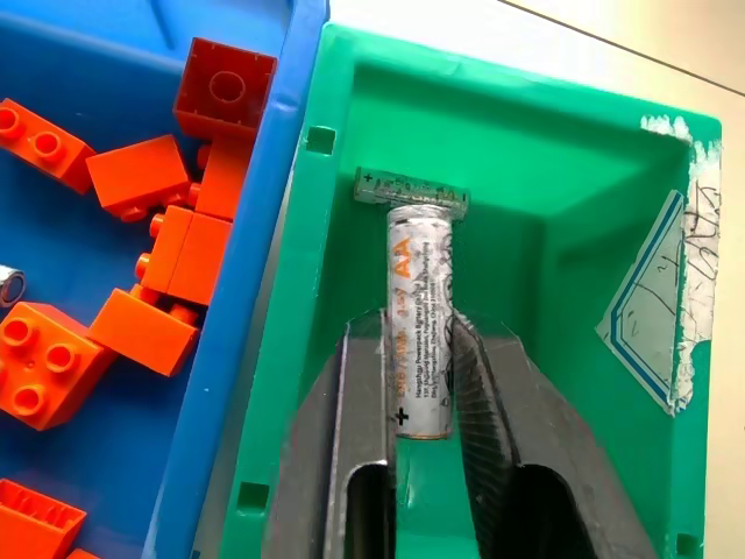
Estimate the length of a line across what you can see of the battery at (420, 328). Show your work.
True size ≈ 5.1 cm
Edges: (420, 205), (420, 438)
Apparent size = 438 - 205 = 233 px
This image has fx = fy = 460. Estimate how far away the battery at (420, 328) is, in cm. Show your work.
Depth = focal length * true size / apparent size = 460 * 5.1 / 233 = 10.1 cm
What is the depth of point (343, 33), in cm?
11.5
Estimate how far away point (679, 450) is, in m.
0.109
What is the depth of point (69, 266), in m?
0.169
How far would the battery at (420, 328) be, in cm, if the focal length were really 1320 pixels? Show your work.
Depth = focal length * true size / apparent size = 1320 * 5.1 / 233 = 28.9 cm
